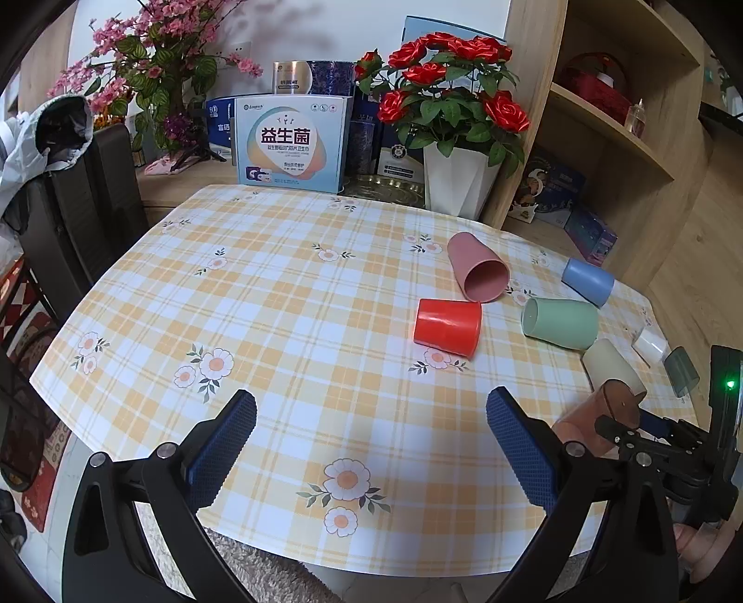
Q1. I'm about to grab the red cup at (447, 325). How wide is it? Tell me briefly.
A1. That'd be about 0.068 meters.

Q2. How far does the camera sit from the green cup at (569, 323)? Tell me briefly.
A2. It's about 0.316 meters away.

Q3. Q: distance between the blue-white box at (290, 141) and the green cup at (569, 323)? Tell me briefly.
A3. 0.649 meters

